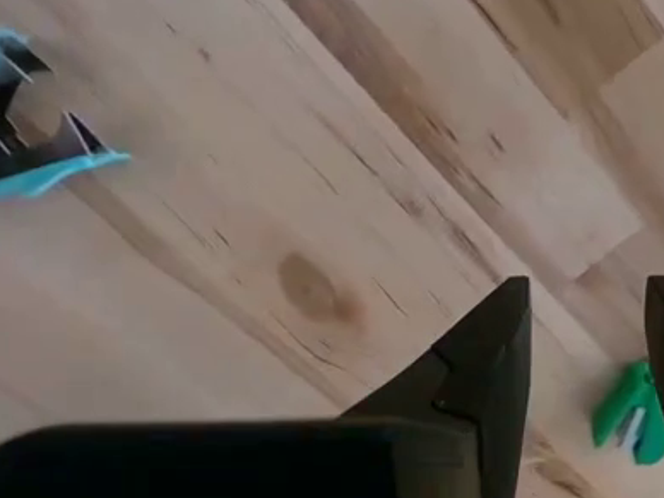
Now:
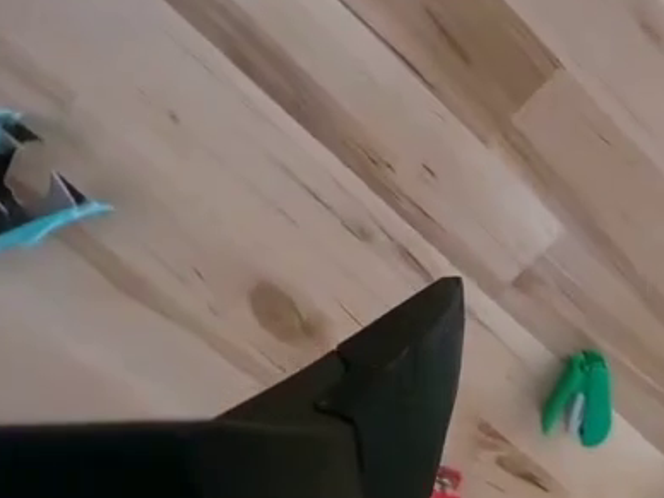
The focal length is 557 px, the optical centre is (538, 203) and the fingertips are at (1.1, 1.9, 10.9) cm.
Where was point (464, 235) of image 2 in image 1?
[528, 219]
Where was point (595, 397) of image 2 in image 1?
[656, 413]
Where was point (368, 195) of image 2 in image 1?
[422, 165]
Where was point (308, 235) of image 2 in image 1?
[350, 205]
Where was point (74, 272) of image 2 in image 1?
[83, 226]
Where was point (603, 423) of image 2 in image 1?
[662, 442]
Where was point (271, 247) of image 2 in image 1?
[307, 215]
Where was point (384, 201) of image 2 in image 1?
[440, 172]
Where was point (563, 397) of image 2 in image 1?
[622, 410]
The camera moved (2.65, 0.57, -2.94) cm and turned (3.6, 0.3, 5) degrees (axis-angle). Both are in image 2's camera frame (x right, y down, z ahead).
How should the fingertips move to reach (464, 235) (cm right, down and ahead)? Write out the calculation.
Same point in image 1: (528, 219)
Lens distortion: small
Corrected for the turn = (528, 219) rotated by (-3.6, -0.3, -5) degrees = (528, 255)
Parallax in x = 528 - 464 = 64 px
Pixels from centre = 528 - 538 = -10 px
Depth = (focal length · move right - pixels from centre · move ahead) / parallax = (557 · 2.65 - (-10) · (-2.94)) / 64 = (1476.05 - 29.4) / 64 = 1446.65 / 64 = 22.6 cm
Right of the camera = (x - centre x) · depth / focal length = (464 - 538) · 22.6 / 557 = -3.0 cm
Down from the camera = (y - centre y) · depth / focal length = (235 - 203) · 22.6 / 557 = 1.3 cm
From the fingertips = (right, down, depth) - fingertips = (-3.0, 1.3, 22.6) - (1.1, 1.9, 10.9) = (-4.1, -0.6, 11.7) cm
Between the fingers? no
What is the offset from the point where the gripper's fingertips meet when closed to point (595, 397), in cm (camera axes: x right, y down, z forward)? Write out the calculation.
Same point in image 1: (656, 413)
Lens distortion: small
Corrected for the turn = (656, 413) rotated by (-3.6, -0.3, -5) degrees = (676, 442)
Parallax in x = 676 - 595 = 81 px
Pixels from centre = 676 - 538 = 138 px
Depth = (focal length · move right - pixels from centre · move ahead) / parallax = (557 · 2.65 - 138 · (-2.94)) / 81 = (1476.05 - (-405.72)) / 81 = 1881.77 / 81 = 23.2 cm
Right of the camera = (x - centre x) · depth / focal length = (595 - 538) · 23.2 / 557 = 2.4 cm
Down from the camera = (y - centre y) · depth / focal length = (397 - 203) · 23.2 / 557 = 8.1 cm
From the fingertips = (right, down, depth) - fingertips = (2.4, 8.1, 23.2) - (1.1, 1.9, 10.9) = (1.3, 6.2, 12.3) cm
Between the fingers? no
